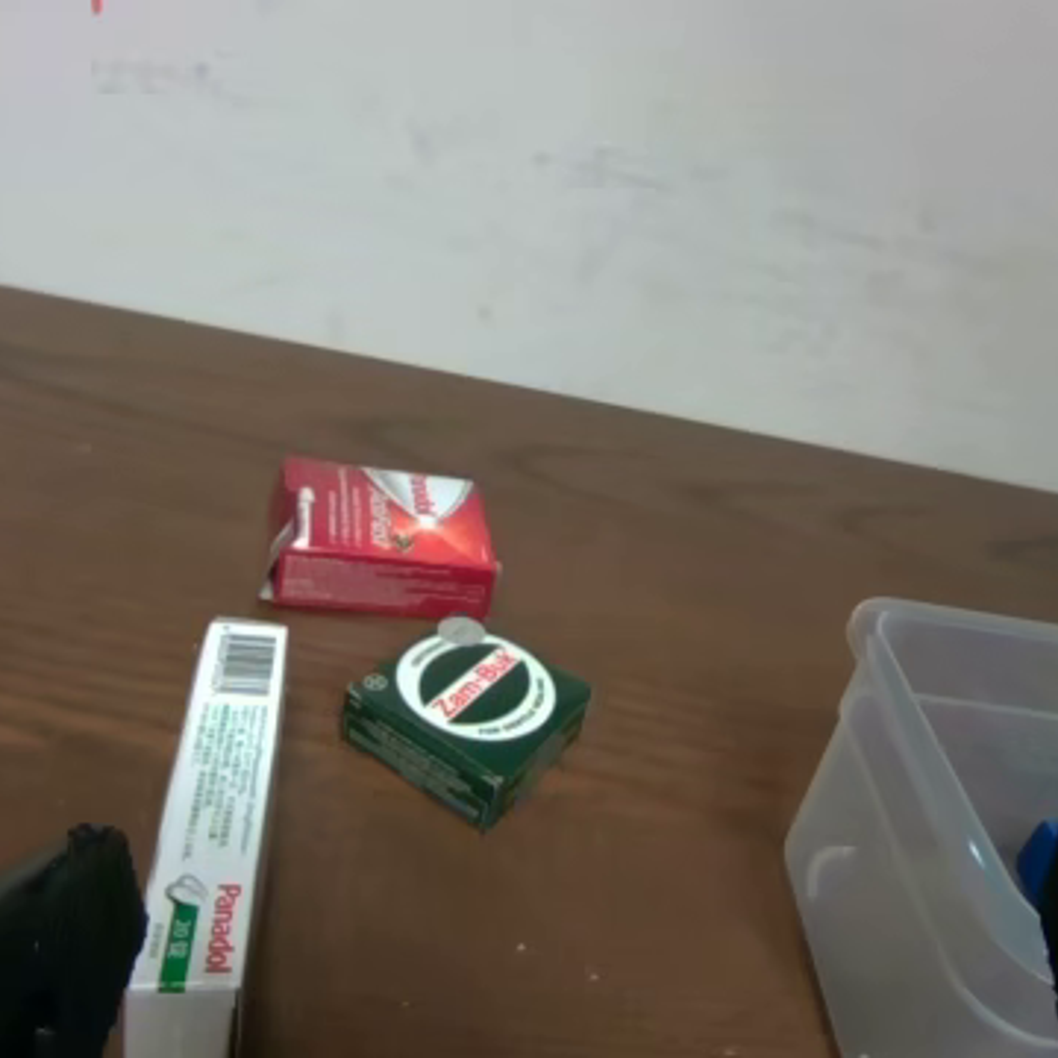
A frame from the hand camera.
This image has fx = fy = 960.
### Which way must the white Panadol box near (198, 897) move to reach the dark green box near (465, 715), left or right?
Right.

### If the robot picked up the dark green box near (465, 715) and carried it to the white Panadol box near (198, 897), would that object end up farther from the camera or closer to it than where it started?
Closer.

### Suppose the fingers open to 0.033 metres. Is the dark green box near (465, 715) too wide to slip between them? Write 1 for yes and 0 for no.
1

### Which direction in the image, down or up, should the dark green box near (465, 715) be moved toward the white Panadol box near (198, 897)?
Down.

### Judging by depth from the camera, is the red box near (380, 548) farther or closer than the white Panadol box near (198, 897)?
Farther.

